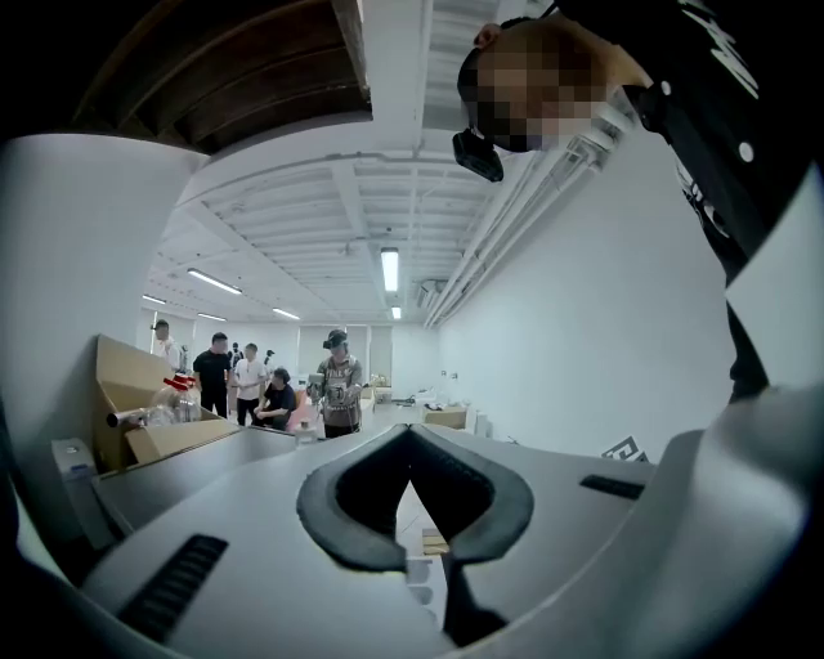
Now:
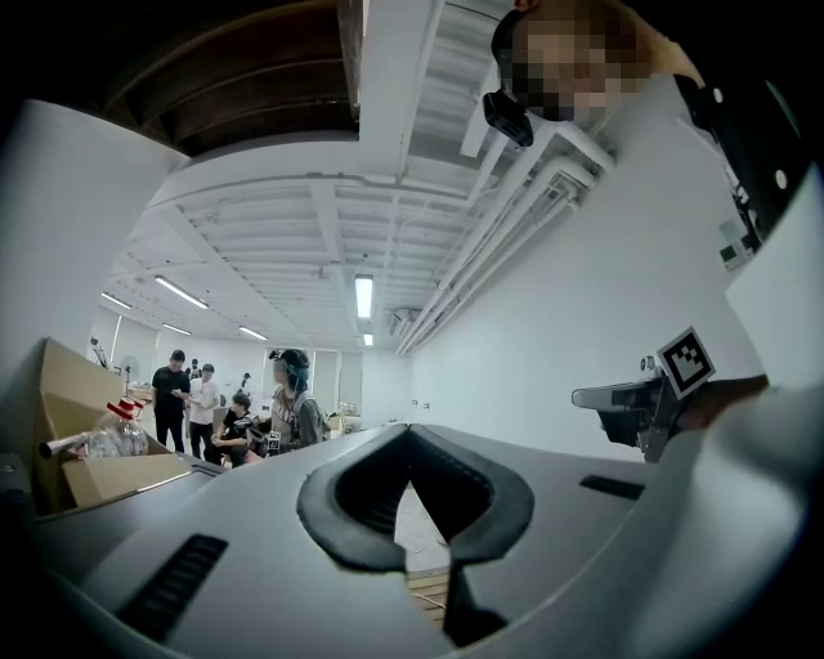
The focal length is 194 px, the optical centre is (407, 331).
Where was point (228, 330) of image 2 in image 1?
[262, 312]
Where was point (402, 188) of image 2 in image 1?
[420, 161]
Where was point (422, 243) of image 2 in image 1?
[445, 214]
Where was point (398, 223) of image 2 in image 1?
[419, 195]
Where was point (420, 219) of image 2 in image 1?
[441, 189]
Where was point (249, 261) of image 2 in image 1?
[277, 245]
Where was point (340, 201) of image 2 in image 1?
[360, 179]
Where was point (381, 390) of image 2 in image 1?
[411, 362]
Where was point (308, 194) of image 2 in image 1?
[328, 176]
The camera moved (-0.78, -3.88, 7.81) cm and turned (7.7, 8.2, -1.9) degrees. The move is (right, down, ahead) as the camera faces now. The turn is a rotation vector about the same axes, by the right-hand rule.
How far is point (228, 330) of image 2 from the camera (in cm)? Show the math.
Match in image 1: (262, 312)
Lens distortion: too large to triangulate
Depth ≈ 362.4 cm
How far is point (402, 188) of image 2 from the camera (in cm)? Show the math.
Match in image 1: (420, 161)
Lens distortion: too large to triangulate
Depth ≈ 99.6 cm
